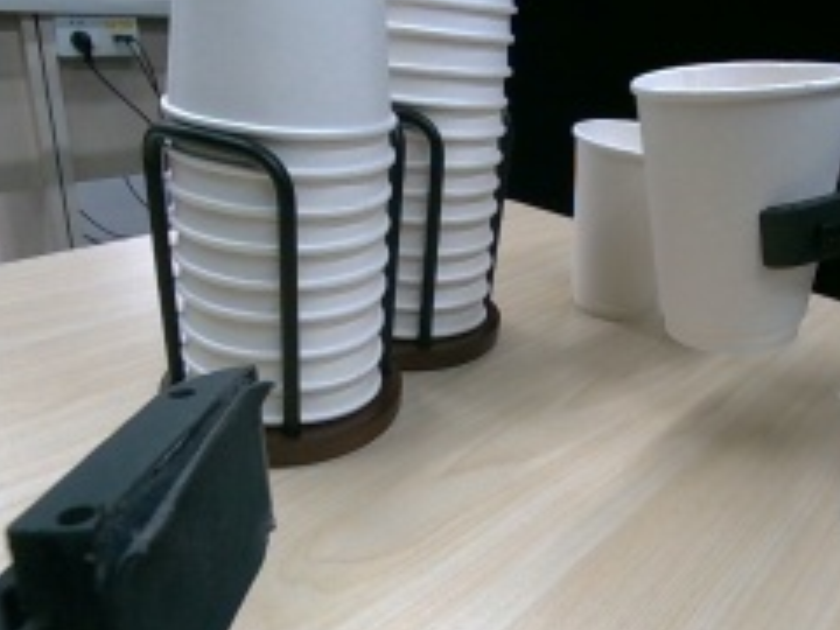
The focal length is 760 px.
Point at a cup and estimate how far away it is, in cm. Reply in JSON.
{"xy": [743, 120], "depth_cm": 27.9}
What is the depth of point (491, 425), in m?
0.354
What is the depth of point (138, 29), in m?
1.584
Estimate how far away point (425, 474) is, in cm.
31.4
